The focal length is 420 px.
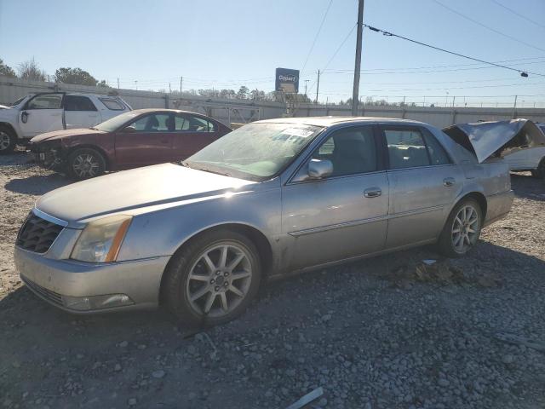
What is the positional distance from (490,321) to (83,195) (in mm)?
3406

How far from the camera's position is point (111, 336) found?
2.97m

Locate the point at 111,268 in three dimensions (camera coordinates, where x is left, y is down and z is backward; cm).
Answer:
(104, 41, -272)

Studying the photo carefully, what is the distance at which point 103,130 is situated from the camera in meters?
8.73

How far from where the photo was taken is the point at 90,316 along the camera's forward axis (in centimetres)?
319

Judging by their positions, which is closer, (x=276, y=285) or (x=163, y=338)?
(x=163, y=338)

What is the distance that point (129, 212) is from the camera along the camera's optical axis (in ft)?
9.42

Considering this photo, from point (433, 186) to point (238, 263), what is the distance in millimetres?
2322

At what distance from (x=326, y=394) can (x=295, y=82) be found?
52.5 meters

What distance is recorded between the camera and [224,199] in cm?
313

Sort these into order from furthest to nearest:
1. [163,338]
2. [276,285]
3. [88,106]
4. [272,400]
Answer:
[88,106] > [276,285] > [163,338] > [272,400]

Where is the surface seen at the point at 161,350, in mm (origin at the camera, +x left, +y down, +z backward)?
(749, 984, -2848)

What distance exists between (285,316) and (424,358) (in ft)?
3.49

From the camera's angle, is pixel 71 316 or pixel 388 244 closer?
pixel 71 316

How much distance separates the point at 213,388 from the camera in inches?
98.6

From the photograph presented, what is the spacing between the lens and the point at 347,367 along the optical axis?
2754mm

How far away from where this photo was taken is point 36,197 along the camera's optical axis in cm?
698

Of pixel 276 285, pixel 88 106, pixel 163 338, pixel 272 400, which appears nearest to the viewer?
pixel 272 400

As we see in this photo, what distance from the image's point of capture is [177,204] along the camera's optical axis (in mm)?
2977

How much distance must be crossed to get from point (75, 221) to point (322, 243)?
192 centimetres

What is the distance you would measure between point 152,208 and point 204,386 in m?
1.21

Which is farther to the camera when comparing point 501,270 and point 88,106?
point 88,106

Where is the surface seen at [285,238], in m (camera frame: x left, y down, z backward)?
(-0.11, 0.27, -3.39)
